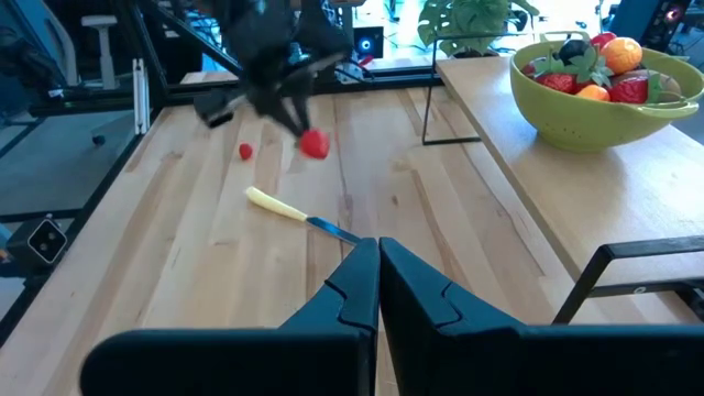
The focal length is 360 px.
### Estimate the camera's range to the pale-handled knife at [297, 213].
Estimated at 19.4 inches.

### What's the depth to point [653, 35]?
I'd say 87.4 inches.

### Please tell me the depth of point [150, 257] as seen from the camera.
The depth is 17.8 inches.

